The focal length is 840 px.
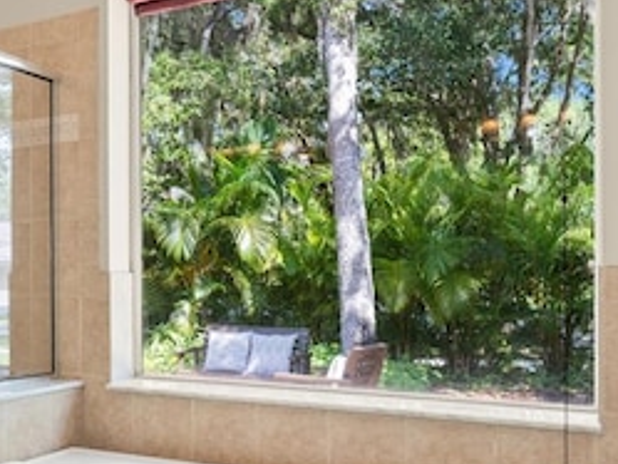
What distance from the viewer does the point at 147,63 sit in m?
2.66

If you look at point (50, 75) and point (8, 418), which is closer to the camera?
point (8, 418)

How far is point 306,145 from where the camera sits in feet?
8.28

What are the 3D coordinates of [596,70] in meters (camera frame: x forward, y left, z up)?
(2.12, -0.63, 0.36)

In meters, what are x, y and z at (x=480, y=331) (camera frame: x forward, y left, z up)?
(2.33, -0.43, -0.26)

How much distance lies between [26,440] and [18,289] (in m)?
0.48

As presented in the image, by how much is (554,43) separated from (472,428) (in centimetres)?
98

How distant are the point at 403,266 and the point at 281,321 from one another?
0.39 metres

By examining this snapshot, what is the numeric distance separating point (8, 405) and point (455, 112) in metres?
1.45

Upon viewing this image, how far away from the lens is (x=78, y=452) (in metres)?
2.34

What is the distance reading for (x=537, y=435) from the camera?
204 cm

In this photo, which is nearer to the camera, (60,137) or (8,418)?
(8,418)

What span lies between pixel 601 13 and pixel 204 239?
120 cm

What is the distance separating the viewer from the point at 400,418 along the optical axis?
7.02 feet

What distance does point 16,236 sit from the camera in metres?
2.47

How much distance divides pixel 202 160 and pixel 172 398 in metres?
0.75

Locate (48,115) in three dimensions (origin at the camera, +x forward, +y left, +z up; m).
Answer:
(2.56, 0.82, 0.37)

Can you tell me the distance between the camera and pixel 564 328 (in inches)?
88.4

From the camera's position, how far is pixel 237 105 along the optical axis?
2.61 m

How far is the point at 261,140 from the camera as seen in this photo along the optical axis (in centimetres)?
257
